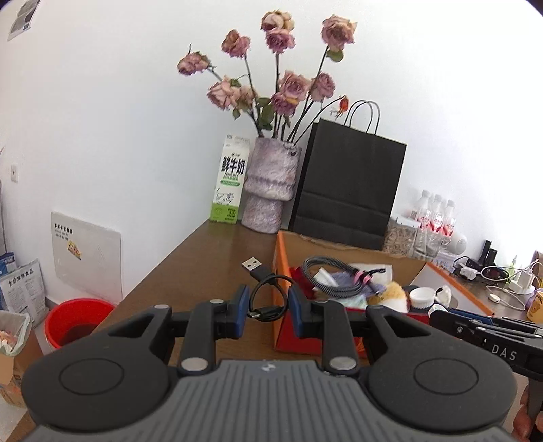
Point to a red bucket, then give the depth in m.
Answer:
[76,323], 0.779 m

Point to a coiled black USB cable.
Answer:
[262,292]

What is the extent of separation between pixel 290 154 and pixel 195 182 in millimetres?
321

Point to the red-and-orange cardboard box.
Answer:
(280, 258)

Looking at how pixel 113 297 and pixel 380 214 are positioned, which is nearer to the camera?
pixel 380 214

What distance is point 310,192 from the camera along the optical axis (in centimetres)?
64.0

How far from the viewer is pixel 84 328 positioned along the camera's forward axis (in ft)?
2.578

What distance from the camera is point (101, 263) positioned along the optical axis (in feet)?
2.791

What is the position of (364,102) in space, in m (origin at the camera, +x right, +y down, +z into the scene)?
(0.274, -0.360, 0.630)

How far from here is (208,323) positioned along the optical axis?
0.082 meters

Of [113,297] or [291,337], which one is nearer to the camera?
[291,337]

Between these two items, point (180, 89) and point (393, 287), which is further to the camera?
point (180, 89)

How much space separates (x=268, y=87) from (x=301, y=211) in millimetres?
387

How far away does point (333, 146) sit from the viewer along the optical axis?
620 mm

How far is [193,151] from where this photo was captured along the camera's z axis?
0.738 metres

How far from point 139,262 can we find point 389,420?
953 mm

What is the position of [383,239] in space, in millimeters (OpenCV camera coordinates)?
(318, 32, 659)

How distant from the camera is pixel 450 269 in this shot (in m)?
0.641

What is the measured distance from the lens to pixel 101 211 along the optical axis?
0.800 meters

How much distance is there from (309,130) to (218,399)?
0.728 meters
